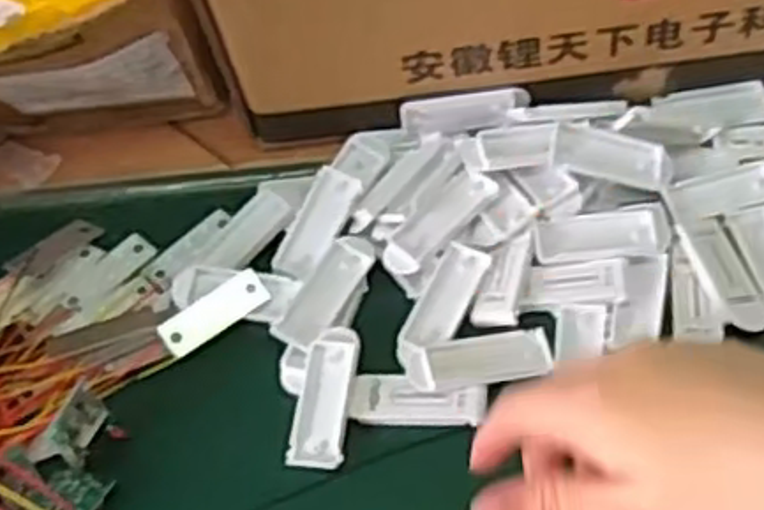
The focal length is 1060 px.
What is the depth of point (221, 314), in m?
0.442
